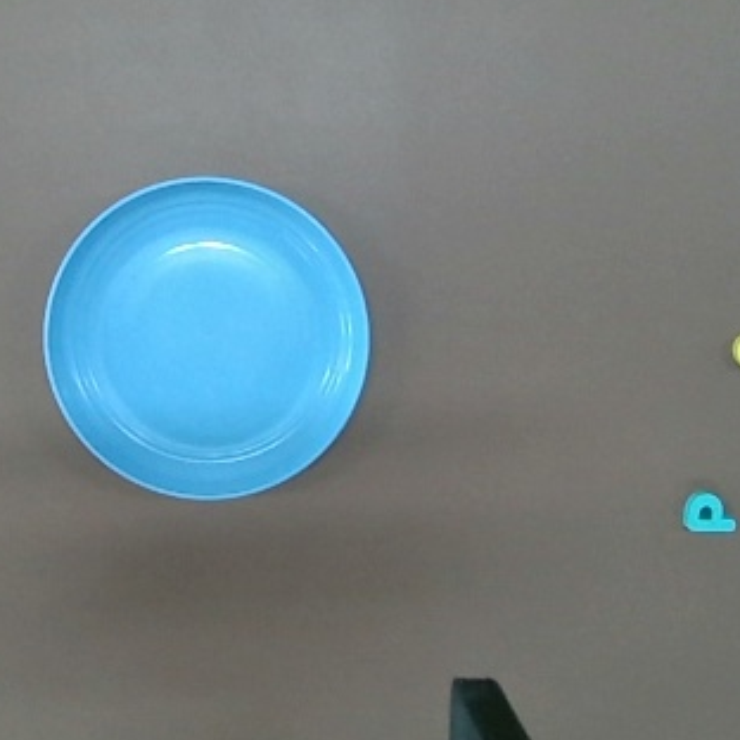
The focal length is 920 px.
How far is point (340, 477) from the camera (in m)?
0.593
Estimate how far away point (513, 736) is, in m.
0.127
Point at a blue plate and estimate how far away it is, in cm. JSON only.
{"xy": [207, 337], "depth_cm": 57.4}
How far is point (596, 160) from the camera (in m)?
0.563
